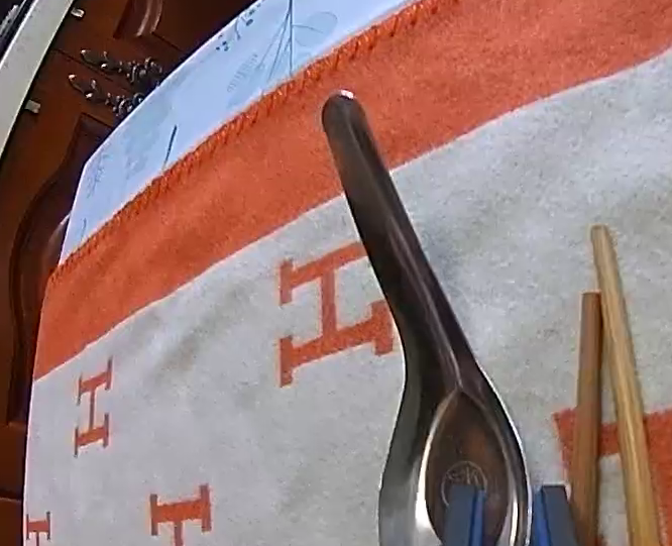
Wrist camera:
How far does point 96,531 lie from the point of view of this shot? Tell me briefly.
Maybe 262 mm.
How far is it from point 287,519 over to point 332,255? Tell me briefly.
Around 82 mm, point to point.
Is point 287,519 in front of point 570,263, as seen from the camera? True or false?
false
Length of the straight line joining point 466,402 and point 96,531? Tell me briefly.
I'd say 213 mm.
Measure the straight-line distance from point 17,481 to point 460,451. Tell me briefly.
Best guess: 433 mm.
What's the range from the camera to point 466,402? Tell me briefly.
Close to 137 mm.
